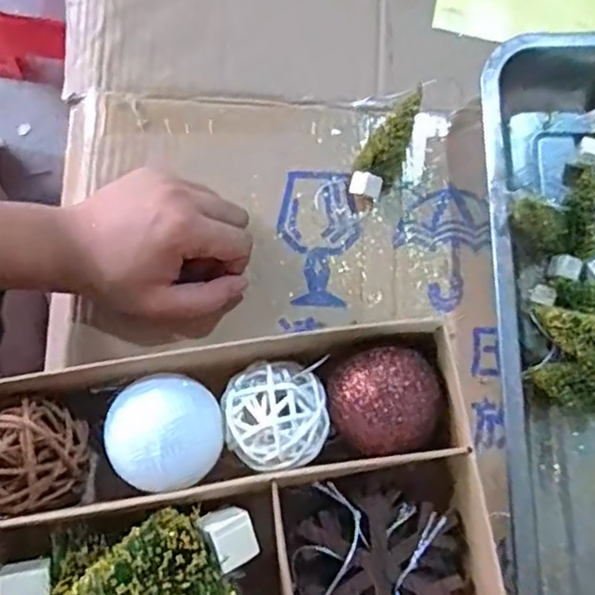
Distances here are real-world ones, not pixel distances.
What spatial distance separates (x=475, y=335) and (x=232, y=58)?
0.27 m

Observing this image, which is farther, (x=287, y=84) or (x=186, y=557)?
(x=287, y=84)

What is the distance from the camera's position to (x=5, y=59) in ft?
3.82

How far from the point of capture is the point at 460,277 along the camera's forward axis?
47.0 centimetres

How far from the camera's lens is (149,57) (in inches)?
19.26

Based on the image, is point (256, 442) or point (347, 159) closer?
point (256, 442)

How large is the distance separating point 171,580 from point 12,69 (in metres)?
1.23

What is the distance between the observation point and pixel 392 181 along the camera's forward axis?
0.47 meters

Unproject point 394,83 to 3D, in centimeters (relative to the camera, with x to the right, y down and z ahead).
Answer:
(7.3, -16.0, 50.0)

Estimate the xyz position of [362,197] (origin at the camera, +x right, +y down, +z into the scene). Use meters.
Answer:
(0.047, -0.072, 0.477)

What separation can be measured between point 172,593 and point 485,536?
0.10m

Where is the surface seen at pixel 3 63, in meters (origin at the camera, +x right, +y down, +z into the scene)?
(-0.520, -0.415, 1.174)

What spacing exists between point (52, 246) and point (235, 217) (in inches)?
4.54

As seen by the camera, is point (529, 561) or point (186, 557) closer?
point (186, 557)

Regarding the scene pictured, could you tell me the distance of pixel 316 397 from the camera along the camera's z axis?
0.718 ft

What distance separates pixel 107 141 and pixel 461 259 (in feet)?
0.89

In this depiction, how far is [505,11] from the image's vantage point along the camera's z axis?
0.51 metres

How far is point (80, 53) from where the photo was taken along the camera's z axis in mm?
504

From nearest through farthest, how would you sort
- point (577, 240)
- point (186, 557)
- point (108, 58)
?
point (186, 557) → point (577, 240) → point (108, 58)

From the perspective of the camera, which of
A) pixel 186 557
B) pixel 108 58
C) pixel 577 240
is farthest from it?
pixel 108 58

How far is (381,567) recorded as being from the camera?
215 mm

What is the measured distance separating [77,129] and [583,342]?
1.277ft

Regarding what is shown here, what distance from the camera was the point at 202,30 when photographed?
0.49 m
